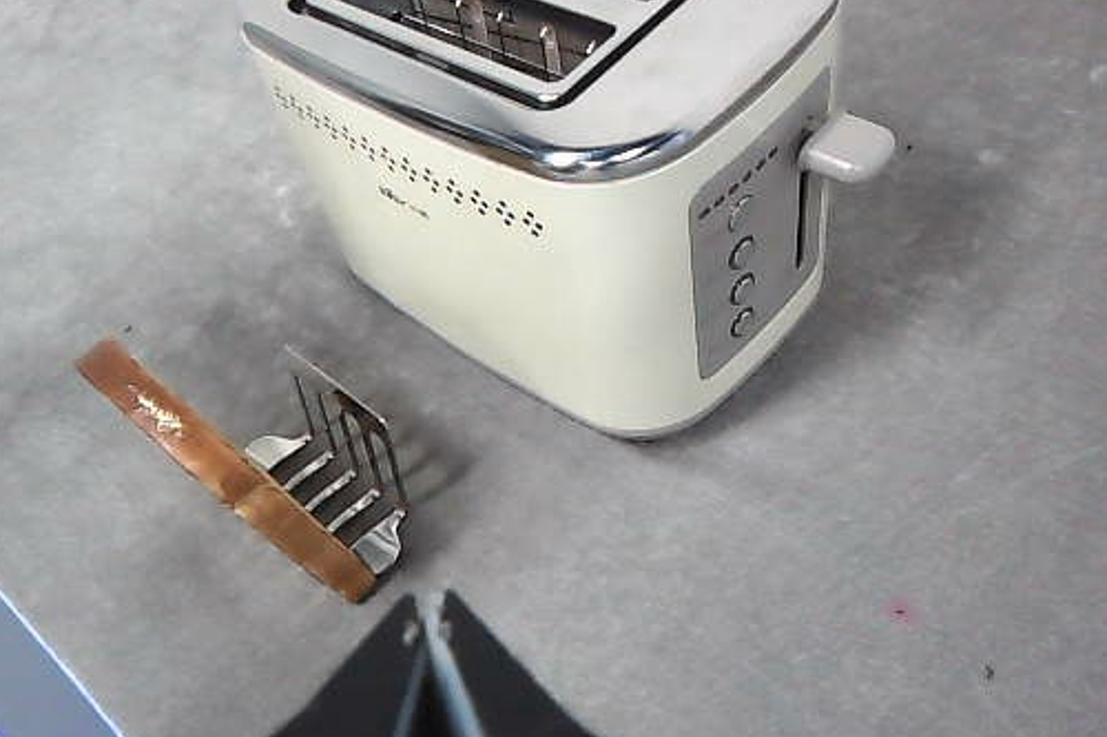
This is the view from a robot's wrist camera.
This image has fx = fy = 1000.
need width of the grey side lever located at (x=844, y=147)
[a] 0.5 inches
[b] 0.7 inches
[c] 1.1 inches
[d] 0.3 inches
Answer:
[c]
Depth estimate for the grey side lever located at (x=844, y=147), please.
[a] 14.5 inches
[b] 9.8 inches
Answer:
[a]
